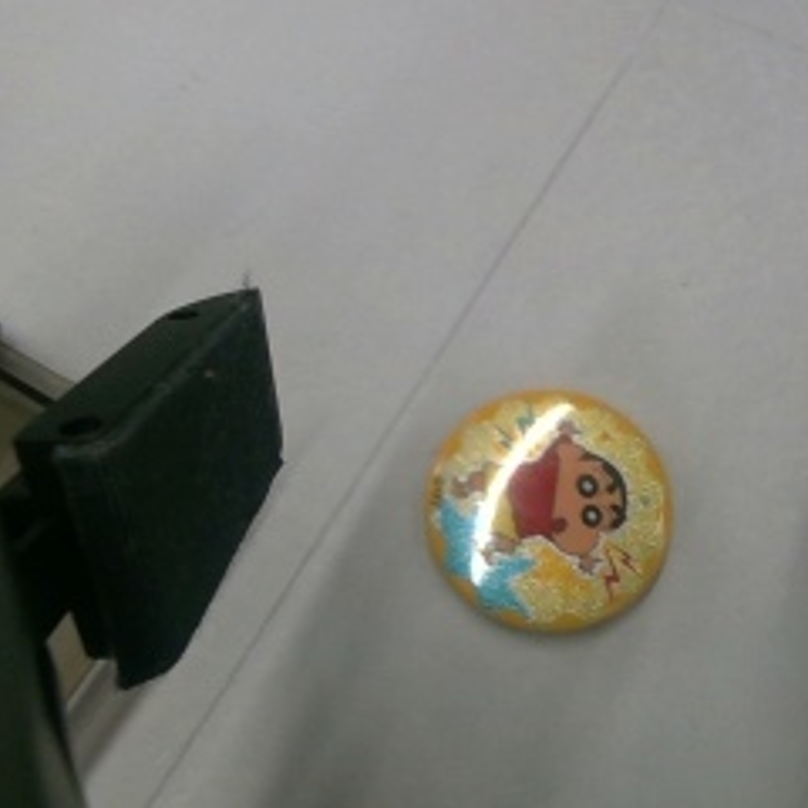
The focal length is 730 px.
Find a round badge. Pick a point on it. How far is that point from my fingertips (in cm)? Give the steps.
Where the fingertips would meet: pixel (544, 372), depth ≈ 10.8 cm
Round badge: pixel (550, 486), depth ≈ 13.0 cm
Forward = object depth - fingertip depth = 13.0 - 10.8 = 2.2 cm
Right of the fingertips ≈ 0.2 cm
Down from the fingertips ≈ 1.9 cm
Distance = √(forward² + right² + down²) = √(2.2² + 0.2² + 1.9²) = 2.9 cm
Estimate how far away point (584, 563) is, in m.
0.125
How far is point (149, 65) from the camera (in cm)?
17.3
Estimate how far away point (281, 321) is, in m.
0.148
